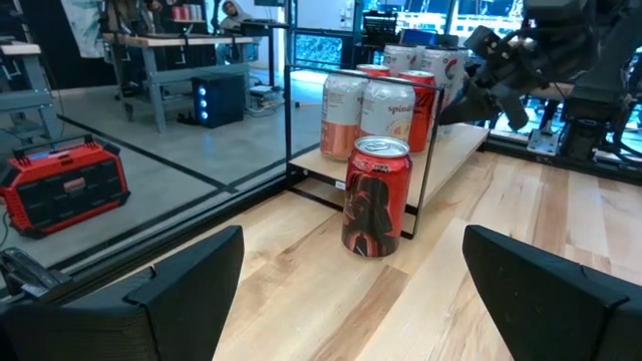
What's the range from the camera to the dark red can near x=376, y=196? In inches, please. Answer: Estimated at 12.1 in.
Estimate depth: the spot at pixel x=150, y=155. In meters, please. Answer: Estimated at 2.642 m.
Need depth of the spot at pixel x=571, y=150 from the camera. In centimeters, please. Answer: Approximately 61.5 cm.
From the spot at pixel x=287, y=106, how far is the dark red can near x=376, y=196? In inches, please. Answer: Around 7.6 in.
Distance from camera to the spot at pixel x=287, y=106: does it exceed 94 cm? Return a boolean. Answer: False
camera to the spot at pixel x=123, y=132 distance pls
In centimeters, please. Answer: It's about 312.7 cm away.
